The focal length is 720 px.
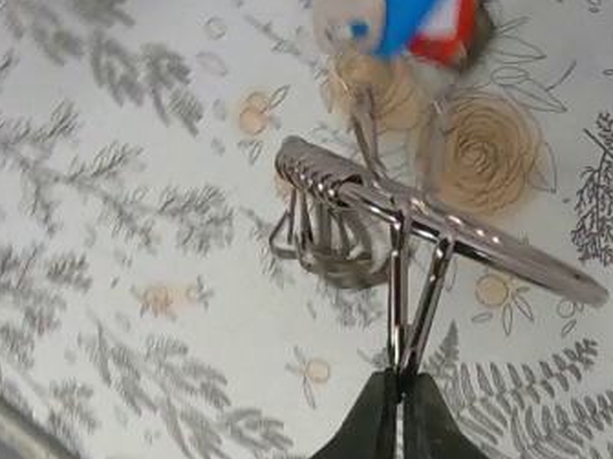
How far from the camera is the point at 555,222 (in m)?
0.220

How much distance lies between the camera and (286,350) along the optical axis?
0.252m

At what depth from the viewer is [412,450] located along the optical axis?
99mm

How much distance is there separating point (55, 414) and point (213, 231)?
0.099 m

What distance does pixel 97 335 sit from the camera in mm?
275

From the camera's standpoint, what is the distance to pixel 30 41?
271 mm

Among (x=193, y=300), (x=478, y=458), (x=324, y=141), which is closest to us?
(x=478, y=458)

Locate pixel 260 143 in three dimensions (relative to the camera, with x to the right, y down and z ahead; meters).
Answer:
(-0.015, -0.028, 0.248)

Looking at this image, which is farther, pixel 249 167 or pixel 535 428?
pixel 249 167

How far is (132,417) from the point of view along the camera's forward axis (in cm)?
27.4

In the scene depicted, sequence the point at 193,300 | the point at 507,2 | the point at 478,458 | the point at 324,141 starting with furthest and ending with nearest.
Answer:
the point at 193,300 > the point at 324,141 > the point at 507,2 > the point at 478,458

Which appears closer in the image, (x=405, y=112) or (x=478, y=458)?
(x=478, y=458)

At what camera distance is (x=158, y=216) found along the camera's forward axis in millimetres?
262

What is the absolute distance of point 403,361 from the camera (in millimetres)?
140

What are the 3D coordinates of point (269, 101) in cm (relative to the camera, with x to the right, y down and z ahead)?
(-1.1, -4.2, 24.6)

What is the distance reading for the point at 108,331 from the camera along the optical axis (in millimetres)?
273

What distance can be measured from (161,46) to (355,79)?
68 mm

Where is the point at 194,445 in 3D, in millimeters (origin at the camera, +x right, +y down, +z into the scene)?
(-41, 80, 267)

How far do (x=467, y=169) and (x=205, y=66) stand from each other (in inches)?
3.70

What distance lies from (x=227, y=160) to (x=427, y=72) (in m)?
0.073

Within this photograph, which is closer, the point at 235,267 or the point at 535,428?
the point at 535,428

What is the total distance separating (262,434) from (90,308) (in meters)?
0.079

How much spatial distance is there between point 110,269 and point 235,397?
6.5 centimetres
